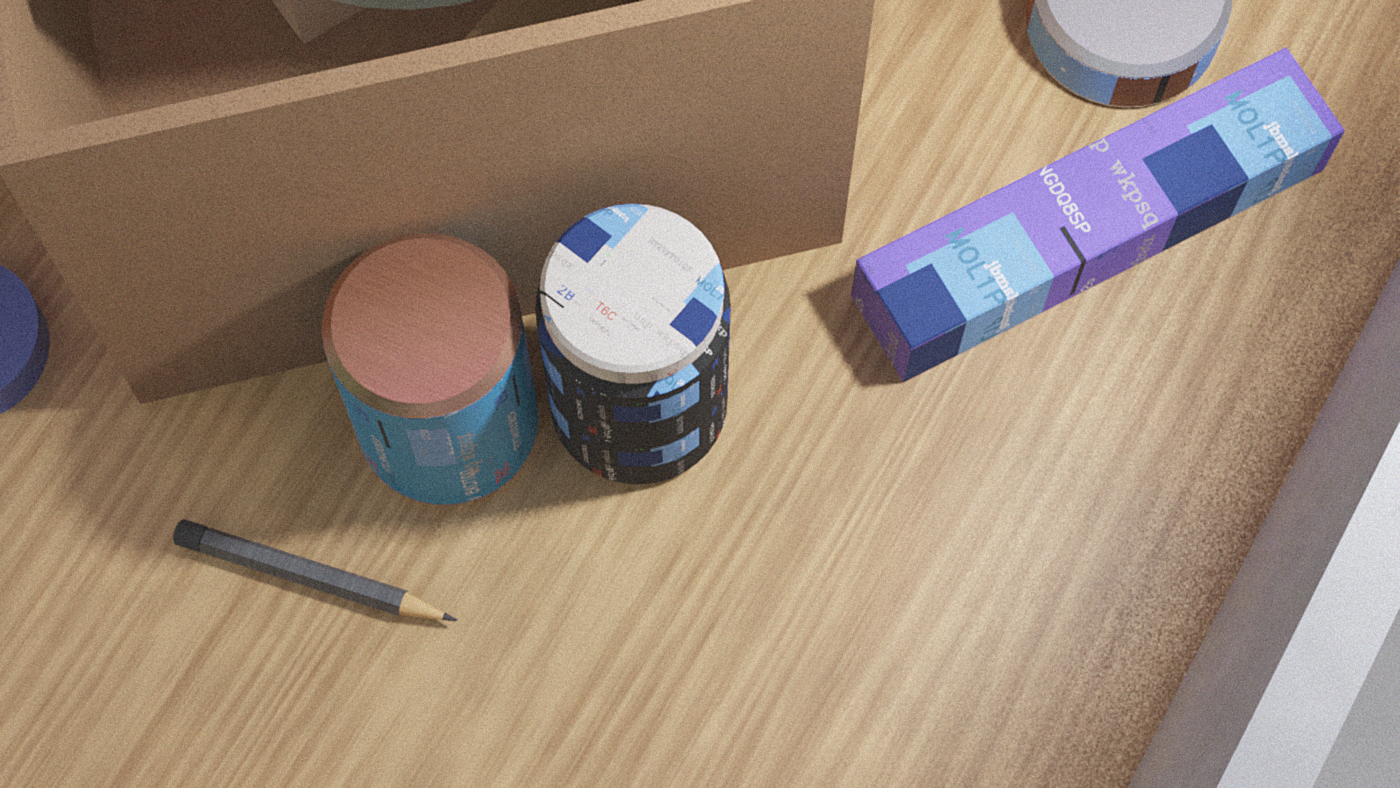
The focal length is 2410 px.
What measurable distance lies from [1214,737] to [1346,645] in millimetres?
79

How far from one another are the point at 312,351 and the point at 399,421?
117mm

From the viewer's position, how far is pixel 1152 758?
884 mm

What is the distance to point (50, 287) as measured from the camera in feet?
3.328

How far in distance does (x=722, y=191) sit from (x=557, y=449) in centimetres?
13.0

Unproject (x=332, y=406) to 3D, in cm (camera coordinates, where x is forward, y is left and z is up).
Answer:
(99.6, 15.2, -0.5)

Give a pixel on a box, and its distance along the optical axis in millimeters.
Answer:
[1094,213], 985 millimeters

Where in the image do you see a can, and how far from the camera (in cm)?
[433,367], 88.3 cm

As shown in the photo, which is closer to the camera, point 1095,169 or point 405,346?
point 405,346

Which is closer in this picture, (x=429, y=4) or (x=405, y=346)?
(x=405, y=346)

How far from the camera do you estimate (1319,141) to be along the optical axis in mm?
997

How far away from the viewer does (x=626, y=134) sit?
880mm

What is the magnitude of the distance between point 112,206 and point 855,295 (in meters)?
0.319

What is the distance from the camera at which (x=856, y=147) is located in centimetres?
103.8

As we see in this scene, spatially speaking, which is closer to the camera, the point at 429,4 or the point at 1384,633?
the point at 1384,633

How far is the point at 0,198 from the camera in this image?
1029 millimetres

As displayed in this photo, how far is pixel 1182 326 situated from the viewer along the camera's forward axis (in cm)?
100.9

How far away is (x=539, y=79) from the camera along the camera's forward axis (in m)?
0.826

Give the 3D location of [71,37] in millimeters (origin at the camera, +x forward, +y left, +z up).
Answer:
(981, 255, 145)
